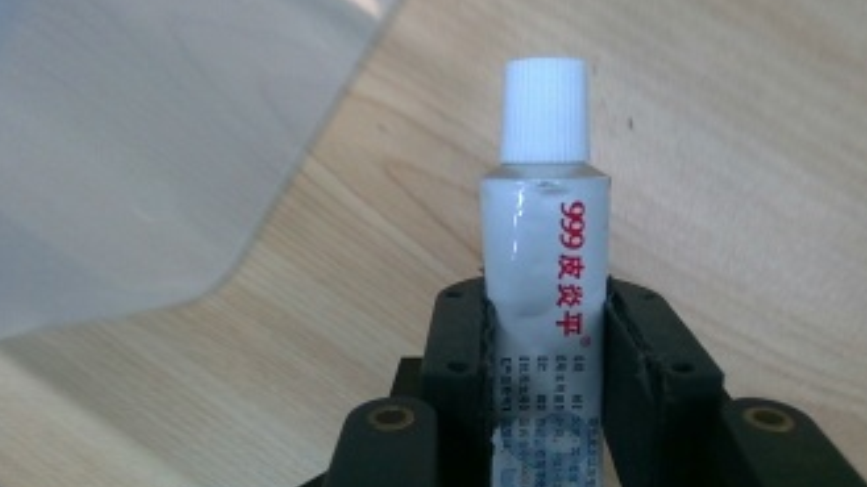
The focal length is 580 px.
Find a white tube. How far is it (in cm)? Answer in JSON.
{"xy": [544, 193], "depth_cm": 8.9}
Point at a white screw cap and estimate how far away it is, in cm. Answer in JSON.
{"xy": [546, 82], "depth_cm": 9.1}
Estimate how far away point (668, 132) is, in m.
0.139
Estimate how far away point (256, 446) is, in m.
0.153
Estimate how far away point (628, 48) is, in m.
0.139
